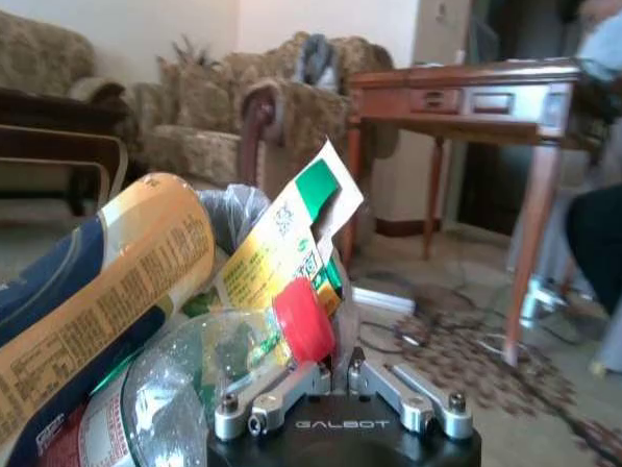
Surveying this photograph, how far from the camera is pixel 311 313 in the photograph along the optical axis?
159 mm

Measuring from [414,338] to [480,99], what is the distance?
0.670m

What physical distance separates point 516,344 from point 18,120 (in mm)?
1949

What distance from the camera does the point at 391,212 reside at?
2.641m

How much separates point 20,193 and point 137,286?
273.7 centimetres

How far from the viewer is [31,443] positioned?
0.150 m

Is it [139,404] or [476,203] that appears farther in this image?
[476,203]

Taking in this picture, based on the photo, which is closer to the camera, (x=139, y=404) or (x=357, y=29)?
(x=139, y=404)

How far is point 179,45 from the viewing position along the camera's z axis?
12.150ft

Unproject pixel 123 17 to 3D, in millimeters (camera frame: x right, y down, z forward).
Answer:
(-1807, -1560, 3308)

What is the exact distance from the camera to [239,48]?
416.2 centimetres

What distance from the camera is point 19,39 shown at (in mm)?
2630

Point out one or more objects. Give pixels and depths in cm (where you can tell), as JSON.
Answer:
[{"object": "clear bottle", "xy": [206, 397]}, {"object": "wrapper", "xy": [290, 235], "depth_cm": 20.9}, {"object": "yellow bottle", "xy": [82, 292], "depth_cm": 16.3}]

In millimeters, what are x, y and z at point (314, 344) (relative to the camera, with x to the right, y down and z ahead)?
(1, 38, 155)

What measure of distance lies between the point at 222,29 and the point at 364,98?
3.098 metres

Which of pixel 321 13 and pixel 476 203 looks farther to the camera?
pixel 476 203

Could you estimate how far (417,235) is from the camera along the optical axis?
9.403ft

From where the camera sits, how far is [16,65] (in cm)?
261.4
